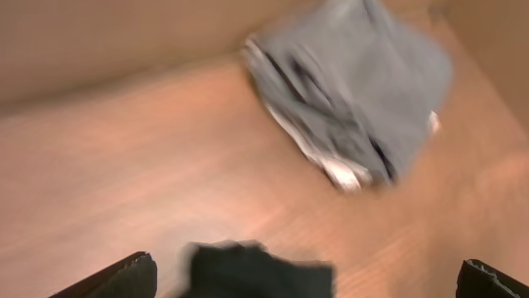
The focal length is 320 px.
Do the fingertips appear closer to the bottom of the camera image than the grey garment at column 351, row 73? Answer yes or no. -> Yes.
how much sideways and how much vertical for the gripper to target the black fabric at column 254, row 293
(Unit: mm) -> left: 61 and down: 220
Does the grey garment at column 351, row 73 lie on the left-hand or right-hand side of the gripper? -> right
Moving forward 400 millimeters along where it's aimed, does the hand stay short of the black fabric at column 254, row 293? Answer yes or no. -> No.
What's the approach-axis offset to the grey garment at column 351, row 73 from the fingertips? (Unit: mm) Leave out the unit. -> 409
